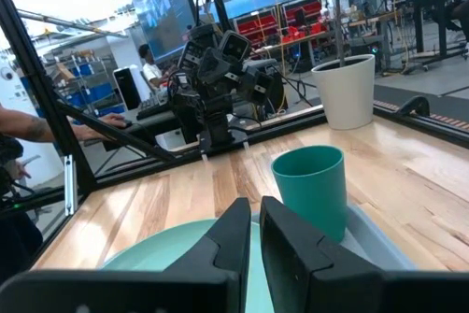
State the distance between the gripper fingertips and the cup at [322, 206].
It's 22.5 centimeters.

